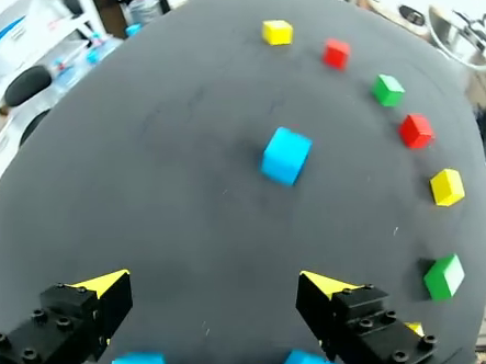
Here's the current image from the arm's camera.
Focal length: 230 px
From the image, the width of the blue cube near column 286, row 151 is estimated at 1.2 inches.
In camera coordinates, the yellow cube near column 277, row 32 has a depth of 10.5 inches.
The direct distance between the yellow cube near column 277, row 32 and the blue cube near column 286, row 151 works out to 8.8 inches.
